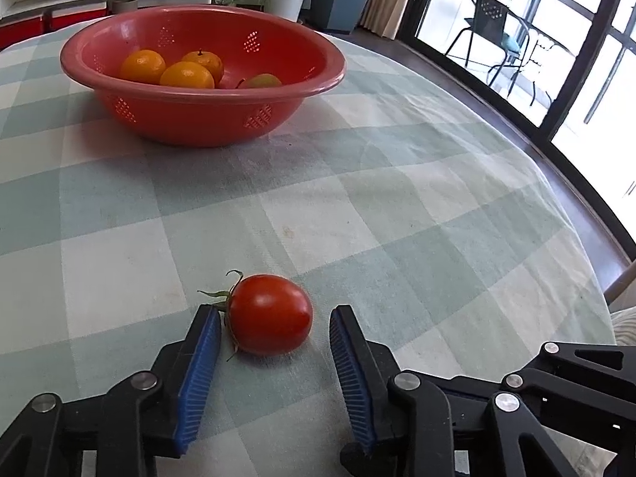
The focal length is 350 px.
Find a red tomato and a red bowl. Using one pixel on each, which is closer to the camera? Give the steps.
Red tomato: at (271, 312), depth ≈ 11.0 cm
Red bowl: at (252, 43), depth ≈ 27.5 cm
Compare the depths: 11.0 < 27.5
Answer: red tomato
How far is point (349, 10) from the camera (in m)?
1.936
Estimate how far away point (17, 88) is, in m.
0.229
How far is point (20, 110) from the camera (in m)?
0.208
